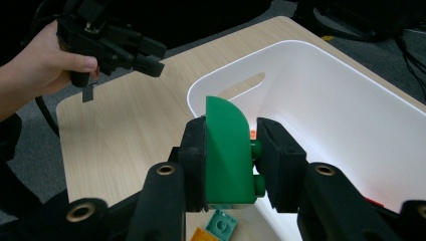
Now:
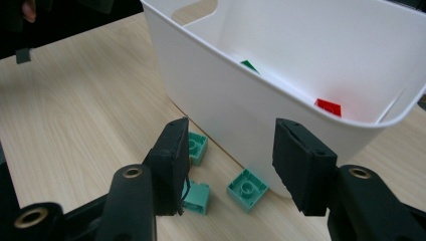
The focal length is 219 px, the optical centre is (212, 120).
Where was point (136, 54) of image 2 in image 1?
[181, 101]
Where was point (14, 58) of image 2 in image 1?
[81, 96]
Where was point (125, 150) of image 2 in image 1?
hidden
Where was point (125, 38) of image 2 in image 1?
[173, 80]
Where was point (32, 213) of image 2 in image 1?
on the gripper
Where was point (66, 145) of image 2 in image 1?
[115, 197]
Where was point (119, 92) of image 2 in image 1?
[162, 145]
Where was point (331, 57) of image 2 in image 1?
[380, 157]
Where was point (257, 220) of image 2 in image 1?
out of view
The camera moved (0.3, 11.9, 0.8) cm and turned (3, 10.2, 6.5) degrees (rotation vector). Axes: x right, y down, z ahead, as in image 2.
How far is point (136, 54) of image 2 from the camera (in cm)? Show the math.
In image 1: (181, 101)
Lens distortion: small
Without the rotation = (181, 101) rotated by (-3, -10.2, -6.5) degrees = (139, 118)
Shift in y = 118 − 54 = 64 px
Pixels from centre = 118 − 120 = -2 px
Depth = (focal length × move down − pixels from centre × move ahead) / shift = (219 × 11.9 − (-2) × 0.8) / 64 = (2606.1 − (-1.6)) / 64 = 2607.7 / 64 = 40.7 cm
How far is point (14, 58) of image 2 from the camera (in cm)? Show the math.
In image 1: (81, 96)
Lens distortion: small
Without the rotation = (81, 96) rotated by (-3, -10.2, -6.5) degrees = (20, 124)
Shift in y = 124 − 58 = 66 px
Pixels from centre = 124 − 120 = 4 px
Depth = (focal length × move down − pixels from centre × move ahead) / shift = (219 × 11.9 − 4 × 0.8) / 66 = (2606.1 − 3.2) / 66 = 2602.9 / 66 = 39.4 cm
